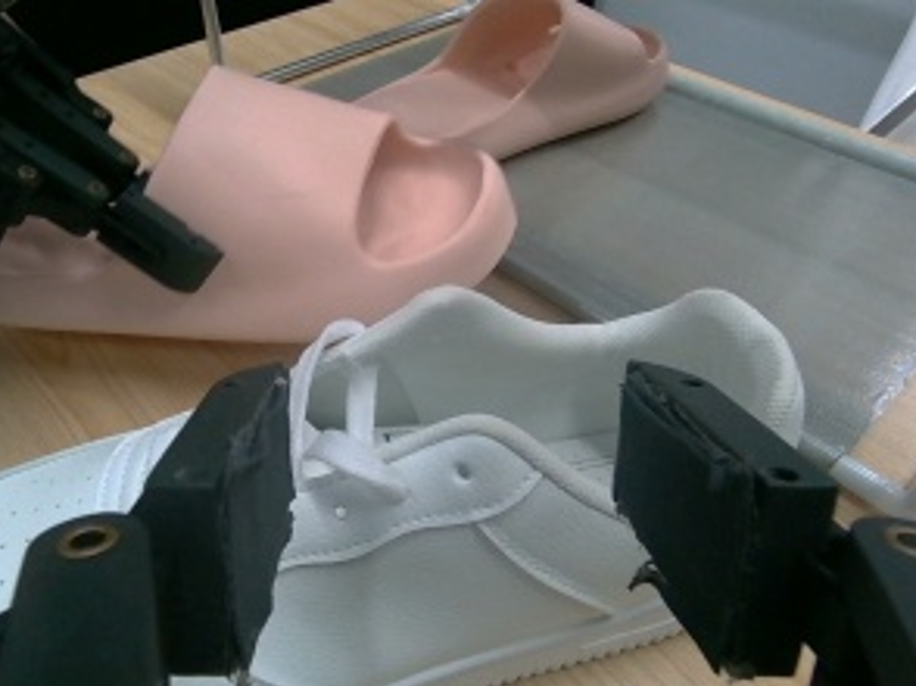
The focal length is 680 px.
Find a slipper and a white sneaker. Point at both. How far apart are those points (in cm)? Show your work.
Slipper: pixel (356, 213), depth: about 25.6 cm
White sneaker: pixel (465, 553), depth: about 16.4 cm
Difference across the image: about 10.9 cm
Depth difference = 25.6 - 16.4 = 9.2 cm
Total distance = sqrt(difference across the image^2 + depth difference^2) = sqrt(10.9^2 + 9.2^2) = 14.3 cm
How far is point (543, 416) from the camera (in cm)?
23.2
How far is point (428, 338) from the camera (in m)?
0.195
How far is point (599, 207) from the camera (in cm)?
39.3
